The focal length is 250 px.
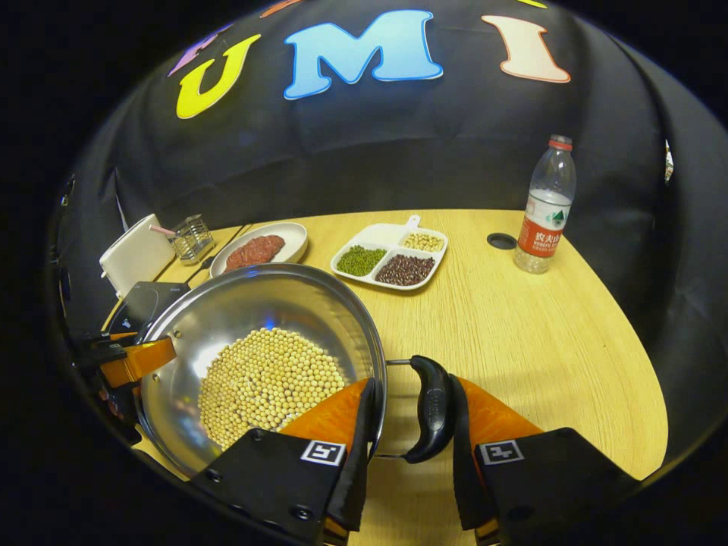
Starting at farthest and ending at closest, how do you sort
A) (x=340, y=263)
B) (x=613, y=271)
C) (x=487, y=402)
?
(x=613, y=271)
(x=340, y=263)
(x=487, y=402)

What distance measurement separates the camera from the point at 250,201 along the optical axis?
0.621m

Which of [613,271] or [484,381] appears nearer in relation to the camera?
[484,381]

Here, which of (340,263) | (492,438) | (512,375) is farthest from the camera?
(340,263)

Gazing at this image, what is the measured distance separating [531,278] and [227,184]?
2.560ft

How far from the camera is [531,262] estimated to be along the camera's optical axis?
0.958 feet

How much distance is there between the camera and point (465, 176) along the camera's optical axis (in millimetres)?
472

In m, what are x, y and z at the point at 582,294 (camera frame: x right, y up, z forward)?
(0.303, -0.034, 0.240)

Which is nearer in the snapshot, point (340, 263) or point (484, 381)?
point (484, 381)

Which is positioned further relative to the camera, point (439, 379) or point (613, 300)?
point (613, 300)

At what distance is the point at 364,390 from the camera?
119 millimetres

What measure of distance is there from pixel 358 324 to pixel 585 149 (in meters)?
0.647

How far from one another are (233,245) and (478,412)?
546 mm

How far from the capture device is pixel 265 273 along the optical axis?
0.249m

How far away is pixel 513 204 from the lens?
48.2 cm

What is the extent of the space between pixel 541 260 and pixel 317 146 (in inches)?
20.87

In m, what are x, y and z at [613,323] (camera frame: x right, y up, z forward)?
(0.316, -0.075, 0.184)

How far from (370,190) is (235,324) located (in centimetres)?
44.0

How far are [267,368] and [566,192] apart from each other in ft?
1.368

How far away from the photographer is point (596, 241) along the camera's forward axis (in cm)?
43.3

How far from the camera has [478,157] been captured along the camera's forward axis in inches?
17.17

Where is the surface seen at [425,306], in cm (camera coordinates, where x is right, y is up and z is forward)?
(7.6, -4.8, 29.4)

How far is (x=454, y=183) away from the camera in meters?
0.492
